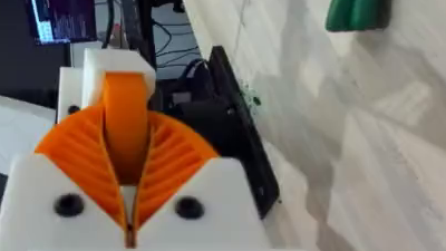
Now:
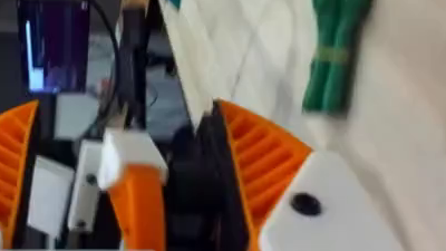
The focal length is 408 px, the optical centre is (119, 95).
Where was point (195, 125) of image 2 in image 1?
[205, 57]
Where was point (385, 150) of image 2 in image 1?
[439, 67]
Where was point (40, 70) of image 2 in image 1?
[48, 21]
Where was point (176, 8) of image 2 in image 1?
out of view
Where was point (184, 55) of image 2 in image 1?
out of view
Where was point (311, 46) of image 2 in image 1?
out of view
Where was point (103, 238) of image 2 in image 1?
hidden
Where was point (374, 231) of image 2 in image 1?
on the gripper
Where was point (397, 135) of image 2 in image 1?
out of view
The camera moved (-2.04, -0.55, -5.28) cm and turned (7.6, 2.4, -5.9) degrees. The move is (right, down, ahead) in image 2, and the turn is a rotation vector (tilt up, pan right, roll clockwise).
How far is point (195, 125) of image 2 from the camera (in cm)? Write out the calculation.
Match in image 1: (205, 57)
Lens distortion: small
With the camera's turn undone = (205, 57) rotated by (-7.6, -2.4, 5.9) degrees = (188, 119)
Parallax in x = 188 - 195 = -7 px, too small to triangulate
Depth by eye ≈ 63.7 cm
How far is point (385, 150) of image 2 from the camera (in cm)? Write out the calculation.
Match in image 1: (439, 67)
Lens distortion: small
With the camera's turn undone = (439, 67) rotated by (-7.6, -2.4, 5.9) degrees = (412, 152)
Parallax in x = 412 - 385 = 27 px
Pixels from centre = 412 - 119 = 293 px
Depth = (focal length × move right - pixels from centre × move ahead) / parallax = (408 × (-2.04) - 293 × (-5.28)) / 27 = (-832.32 - (-1547.04)) / 27 = 714.72 / 27 = 26.5 cm
